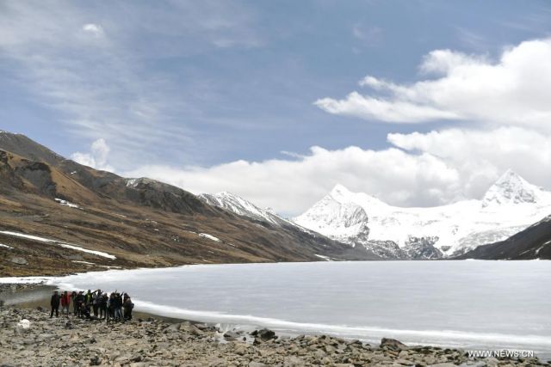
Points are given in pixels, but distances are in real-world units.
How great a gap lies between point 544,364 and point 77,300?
35.3 metres

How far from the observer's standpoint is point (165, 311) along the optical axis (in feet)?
154

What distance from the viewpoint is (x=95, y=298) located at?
137 ft

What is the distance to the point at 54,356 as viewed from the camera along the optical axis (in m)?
23.9

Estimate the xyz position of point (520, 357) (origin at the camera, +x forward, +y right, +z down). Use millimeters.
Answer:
(26000, 13377, 9498)

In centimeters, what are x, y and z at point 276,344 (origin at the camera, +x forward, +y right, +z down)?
(2989, 8, 1011)

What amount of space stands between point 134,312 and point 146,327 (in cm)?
1134

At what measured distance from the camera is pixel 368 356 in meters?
25.5

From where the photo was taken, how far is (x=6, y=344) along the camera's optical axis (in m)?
26.7

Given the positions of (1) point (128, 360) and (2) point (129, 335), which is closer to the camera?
(1) point (128, 360)

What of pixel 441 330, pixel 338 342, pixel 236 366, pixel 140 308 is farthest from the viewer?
pixel 140 308

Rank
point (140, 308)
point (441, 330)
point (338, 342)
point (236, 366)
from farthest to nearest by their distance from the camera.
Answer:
point (140, 308) → point (441, 330) → point (338, 342) → point (236, 366)

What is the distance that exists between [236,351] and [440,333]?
50.8ft

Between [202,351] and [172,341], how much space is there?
12.6 ft

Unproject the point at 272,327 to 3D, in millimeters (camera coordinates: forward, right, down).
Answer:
(37719, -239, 11391)

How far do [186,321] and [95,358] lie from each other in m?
18.3

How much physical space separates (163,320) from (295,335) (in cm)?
1354

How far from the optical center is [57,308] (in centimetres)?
4109

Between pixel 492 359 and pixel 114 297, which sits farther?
pixel 114 297

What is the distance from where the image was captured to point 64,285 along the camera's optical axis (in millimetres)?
72750

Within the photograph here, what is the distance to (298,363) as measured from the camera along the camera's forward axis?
76.2ft

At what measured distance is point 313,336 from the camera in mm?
31141
